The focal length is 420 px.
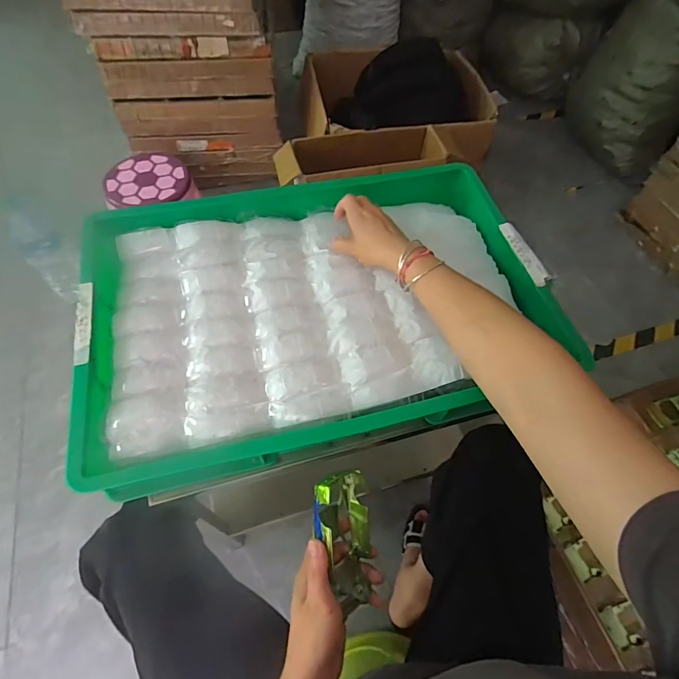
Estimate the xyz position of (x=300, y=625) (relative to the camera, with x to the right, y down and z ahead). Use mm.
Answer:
(-34, 248, 362)

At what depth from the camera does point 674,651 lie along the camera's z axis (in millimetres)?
224

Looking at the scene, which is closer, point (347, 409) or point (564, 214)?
point (347, 409)

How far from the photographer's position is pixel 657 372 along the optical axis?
1112 mm

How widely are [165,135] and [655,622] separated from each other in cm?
141.4

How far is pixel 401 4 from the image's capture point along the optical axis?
1.61 metres

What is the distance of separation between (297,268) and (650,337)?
107.3cm

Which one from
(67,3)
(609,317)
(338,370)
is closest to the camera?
(338,370)

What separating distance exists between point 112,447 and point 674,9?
5.823 feet

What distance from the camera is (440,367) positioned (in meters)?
0.46

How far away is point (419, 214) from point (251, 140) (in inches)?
33.77

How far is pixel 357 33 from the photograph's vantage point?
5.160 feet

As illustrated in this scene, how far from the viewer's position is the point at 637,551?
9.54 inches

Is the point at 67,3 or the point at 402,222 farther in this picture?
the point at 67,3

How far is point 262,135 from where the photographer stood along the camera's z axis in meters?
1.26

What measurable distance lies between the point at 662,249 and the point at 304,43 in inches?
59.94

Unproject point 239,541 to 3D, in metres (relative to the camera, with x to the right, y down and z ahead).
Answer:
(-0.199, 0.401, 0.831)

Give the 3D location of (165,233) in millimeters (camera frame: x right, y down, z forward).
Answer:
(-233, -143, 561)

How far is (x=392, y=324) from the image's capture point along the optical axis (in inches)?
19.79

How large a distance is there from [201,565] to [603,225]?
1.65 m

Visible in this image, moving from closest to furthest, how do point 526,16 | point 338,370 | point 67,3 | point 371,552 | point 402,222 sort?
point 371,552 < point 338,370 < point 402,222 < point 67,3 < point 526,16

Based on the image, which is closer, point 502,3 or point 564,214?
point 564,214

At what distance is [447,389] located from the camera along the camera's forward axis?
1.616 feet
